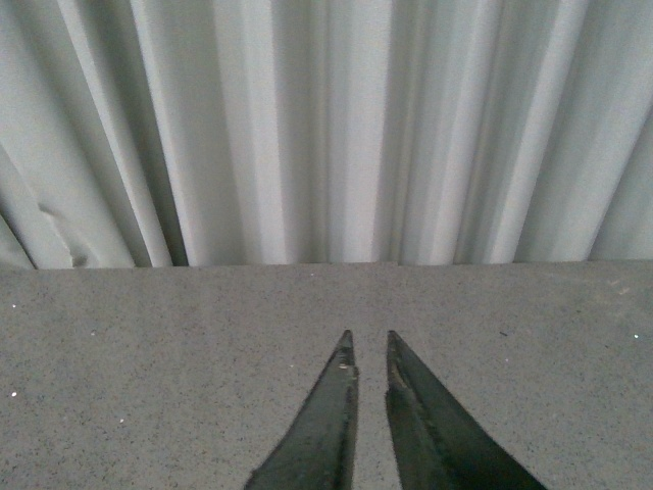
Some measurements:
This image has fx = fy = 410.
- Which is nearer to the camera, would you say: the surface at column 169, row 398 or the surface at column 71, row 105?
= surface at column 169, row 398
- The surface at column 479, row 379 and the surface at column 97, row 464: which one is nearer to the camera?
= surface at column 97, row 464
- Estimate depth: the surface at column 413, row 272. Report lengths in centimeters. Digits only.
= 62.5
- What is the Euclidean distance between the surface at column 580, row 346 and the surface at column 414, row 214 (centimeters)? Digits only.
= 28.6
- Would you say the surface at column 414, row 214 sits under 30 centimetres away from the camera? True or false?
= False.
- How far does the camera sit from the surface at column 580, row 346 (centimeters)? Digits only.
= 48.5
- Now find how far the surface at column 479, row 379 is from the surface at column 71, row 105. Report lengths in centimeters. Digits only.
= 58.8
